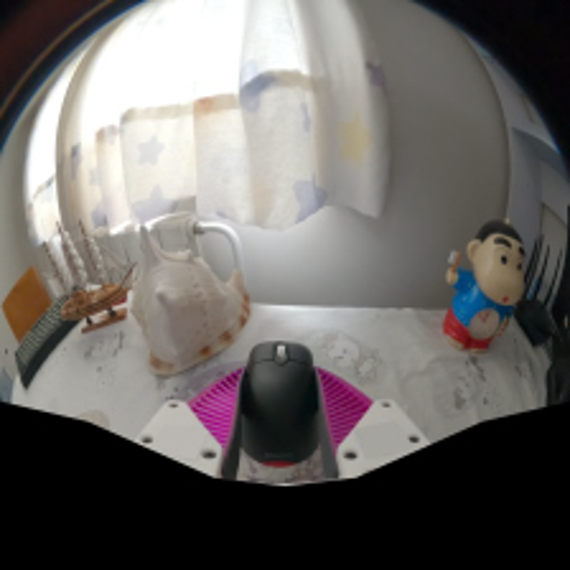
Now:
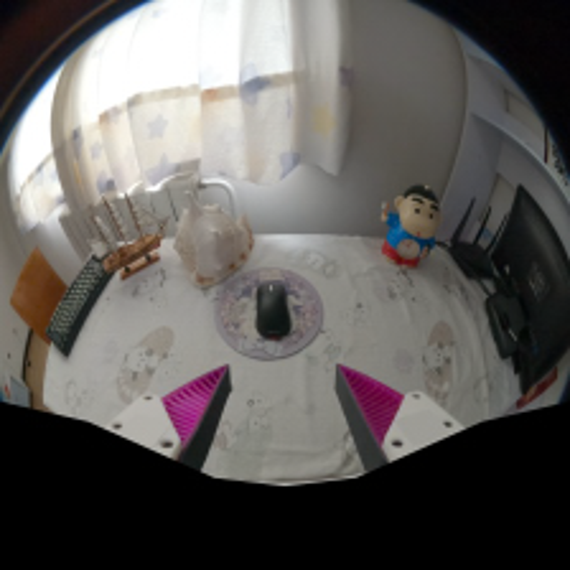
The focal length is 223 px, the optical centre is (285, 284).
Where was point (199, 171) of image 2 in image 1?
[197, 212]
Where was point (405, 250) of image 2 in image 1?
[480, 327]
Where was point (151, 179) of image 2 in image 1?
[139, 215]
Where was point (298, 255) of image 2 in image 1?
[317, 341]
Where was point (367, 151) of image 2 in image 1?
[414, 187]
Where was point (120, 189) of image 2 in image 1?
[111, 224]
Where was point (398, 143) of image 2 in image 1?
[449, 175]
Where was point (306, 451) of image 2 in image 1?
out of view
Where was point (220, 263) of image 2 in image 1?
[176, 344]
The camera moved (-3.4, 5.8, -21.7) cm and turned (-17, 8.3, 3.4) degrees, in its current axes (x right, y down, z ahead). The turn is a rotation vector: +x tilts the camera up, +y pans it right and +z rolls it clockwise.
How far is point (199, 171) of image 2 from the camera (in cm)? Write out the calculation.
Match in image 1: (197, 212)
Lens distortion: too large to triangulate
Estimated depth ≈ 63.9 cm
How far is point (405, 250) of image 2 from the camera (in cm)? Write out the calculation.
Match in image 1: (480, 327)
Lens distortion: too large to triangulate
Estimated depth ≈ 51.6 cm
